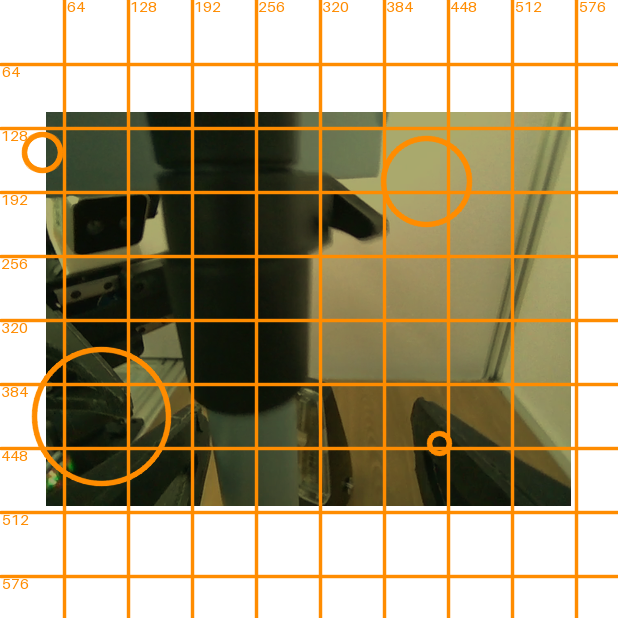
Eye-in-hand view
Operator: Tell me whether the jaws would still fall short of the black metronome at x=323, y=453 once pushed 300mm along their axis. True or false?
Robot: False
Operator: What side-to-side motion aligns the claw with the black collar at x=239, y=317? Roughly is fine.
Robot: 15mm to the left
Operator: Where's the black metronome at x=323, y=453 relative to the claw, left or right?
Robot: Right
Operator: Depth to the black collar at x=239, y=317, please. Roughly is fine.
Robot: 68mm
